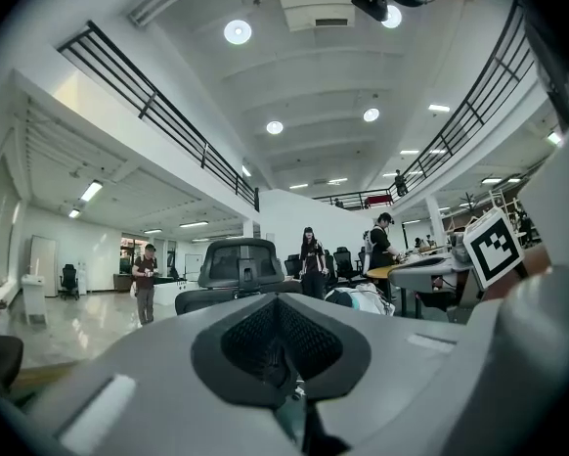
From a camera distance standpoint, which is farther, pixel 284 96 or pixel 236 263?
pixel 284 96

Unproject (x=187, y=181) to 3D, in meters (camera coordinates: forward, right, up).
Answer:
(1.889, -1.461, 0.696)

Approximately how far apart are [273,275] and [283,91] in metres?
5.216

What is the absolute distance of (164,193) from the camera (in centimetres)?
240.3

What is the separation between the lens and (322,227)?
4760mm

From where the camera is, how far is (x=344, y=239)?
457.6cm

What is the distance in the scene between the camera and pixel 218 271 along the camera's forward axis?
48.5 cm

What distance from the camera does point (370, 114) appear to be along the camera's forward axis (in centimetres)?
340.8

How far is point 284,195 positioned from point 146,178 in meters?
4.187

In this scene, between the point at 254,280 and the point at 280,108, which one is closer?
the point at 254,280

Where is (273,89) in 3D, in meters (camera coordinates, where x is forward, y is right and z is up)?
(3.360, -0.284, 4.137)

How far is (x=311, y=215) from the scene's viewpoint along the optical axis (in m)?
4.912

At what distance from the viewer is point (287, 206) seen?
512.9 cm

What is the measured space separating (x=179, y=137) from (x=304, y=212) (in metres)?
4.071

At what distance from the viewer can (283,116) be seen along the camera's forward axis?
4427 millimetres

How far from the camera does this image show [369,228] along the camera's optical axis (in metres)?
4.535

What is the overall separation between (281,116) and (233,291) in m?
5.725

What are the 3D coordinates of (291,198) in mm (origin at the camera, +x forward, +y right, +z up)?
(5191, 267, 1071)

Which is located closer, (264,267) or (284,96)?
(264,267)

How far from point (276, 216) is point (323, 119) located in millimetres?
4099

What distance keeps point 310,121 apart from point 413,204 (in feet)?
16.998
